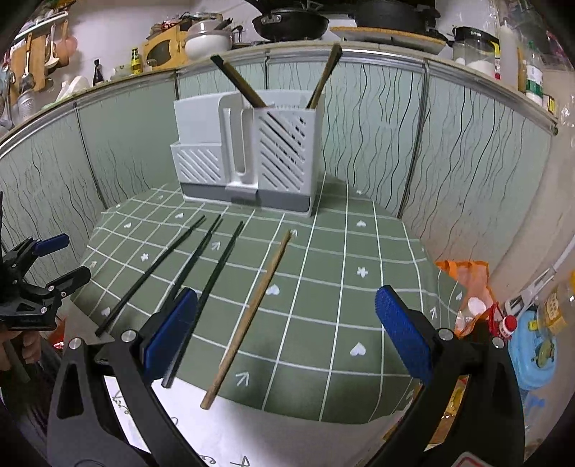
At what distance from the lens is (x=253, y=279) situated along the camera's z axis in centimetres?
24.6

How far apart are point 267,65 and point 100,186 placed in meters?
0.70

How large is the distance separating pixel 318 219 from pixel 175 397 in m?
0.30

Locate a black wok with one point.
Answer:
(291, 23)

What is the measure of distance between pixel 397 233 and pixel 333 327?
0.19 m

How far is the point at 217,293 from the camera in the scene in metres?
0.23

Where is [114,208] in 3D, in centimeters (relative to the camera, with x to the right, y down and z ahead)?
(-37.5, -4.7, 37.7)

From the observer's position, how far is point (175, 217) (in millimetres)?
341

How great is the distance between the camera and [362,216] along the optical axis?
342mm

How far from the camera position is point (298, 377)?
16.1 cm

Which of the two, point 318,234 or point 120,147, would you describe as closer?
point 318,234

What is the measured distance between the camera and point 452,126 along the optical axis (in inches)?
14.86

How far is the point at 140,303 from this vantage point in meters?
0.21

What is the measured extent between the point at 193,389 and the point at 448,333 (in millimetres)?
197

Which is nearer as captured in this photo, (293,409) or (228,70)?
(293,409)

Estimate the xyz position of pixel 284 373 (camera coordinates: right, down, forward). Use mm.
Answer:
(0, 126, 164)

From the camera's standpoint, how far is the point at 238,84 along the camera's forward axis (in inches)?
8.62

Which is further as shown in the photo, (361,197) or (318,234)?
(361,197)
